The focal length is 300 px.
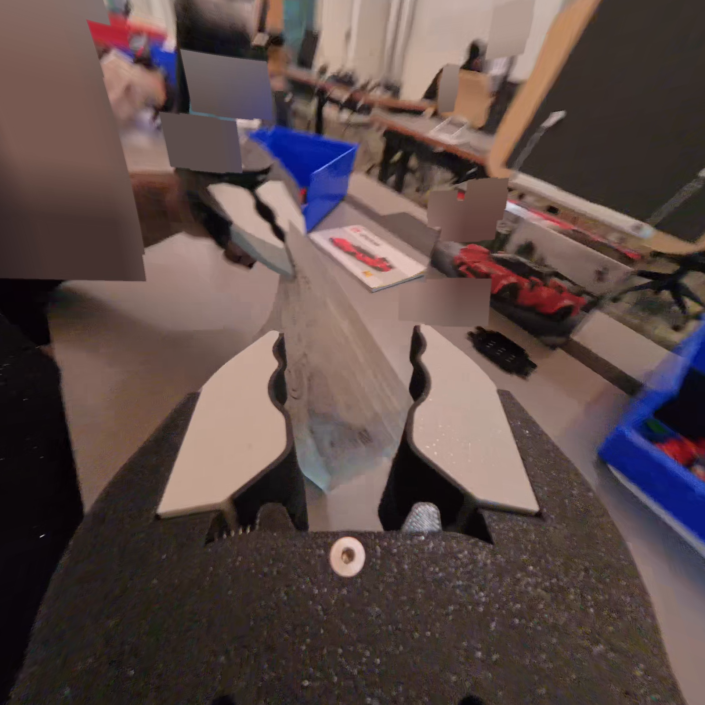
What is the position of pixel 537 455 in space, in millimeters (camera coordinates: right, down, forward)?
(44, 25, 71)

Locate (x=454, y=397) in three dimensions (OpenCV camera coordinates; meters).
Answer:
(0.030, 0.013, 0.087)

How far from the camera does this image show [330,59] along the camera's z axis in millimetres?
4935

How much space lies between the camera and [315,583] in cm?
4.7

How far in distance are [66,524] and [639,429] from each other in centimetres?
56.6

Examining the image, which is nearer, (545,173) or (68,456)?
(68,456)

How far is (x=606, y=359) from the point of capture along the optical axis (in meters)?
0.450

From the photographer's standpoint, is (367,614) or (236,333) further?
(236,333)

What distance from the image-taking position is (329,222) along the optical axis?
0.616 meters

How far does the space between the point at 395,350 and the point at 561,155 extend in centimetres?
39.4

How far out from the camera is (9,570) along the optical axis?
178mm

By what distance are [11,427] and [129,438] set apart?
0.072 meters

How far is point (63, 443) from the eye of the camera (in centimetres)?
24.3

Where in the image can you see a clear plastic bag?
[324, 362]

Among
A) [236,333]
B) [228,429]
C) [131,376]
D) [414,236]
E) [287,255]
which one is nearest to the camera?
[228,429]

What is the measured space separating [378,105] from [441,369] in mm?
2727

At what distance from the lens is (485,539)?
57 millimetres

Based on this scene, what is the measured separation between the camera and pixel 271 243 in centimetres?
21.6
